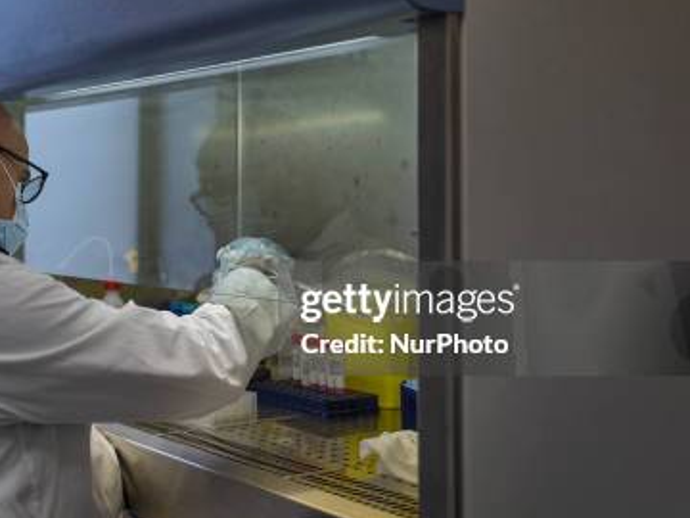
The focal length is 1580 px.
Input: Work out how far the white face mask at [12, 225] is from the point at [64, 446]. I need it in feet. Just the number.
Output: 1.1
Input: Distance of the point at [568, 181] relative to the eyeglasses at [31, 179]? I need it in feet. Just the number.
Output: 2.7
Input: Give me the range from the camera to the eyeglasses at [31, 179]. I need it in feet. Just the number.
Output: 7.3
Input: What's nearer the camera in this picture, the point at [390, 139] or the point at [568, 181]?
Output: point at [568, 181]
Input: I need the actual distance from the point at [125, 321] to the point at [390, 139], not the on-screen one. I need it in feet. Just the number.
Output: 1.7
Input: Depth to the point at [125, 321], please. I need it in feet. Just the number.
Output: 6.3
Input: From the camera, how far is the white face mask at [12, 225]? I need it in feet. Just the number.
Output: 7.2
